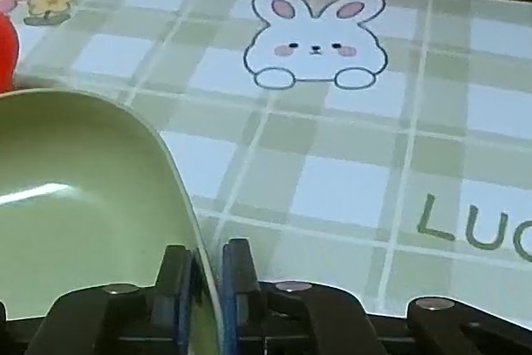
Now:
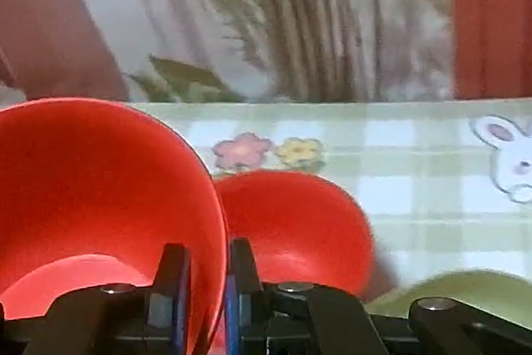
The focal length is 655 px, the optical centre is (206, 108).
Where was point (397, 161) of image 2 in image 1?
[146, 23]
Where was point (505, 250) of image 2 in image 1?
[216, 138]
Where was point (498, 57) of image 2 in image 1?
out of view
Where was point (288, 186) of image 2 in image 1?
out of view
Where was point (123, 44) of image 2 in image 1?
out of view
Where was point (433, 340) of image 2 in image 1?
on the gripper
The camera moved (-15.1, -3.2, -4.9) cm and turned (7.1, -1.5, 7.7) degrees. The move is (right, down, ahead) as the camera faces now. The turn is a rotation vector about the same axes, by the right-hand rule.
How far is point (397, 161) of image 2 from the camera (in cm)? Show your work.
In image 1: (146, 23)
Lens distortion: too large to triangulate
Depth by eye ~ 41.2 cm
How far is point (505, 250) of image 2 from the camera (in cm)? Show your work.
In image 1: (216, 138)
Lens distortion: too large to triangulate
Depth by eye ~ 33.1 cm
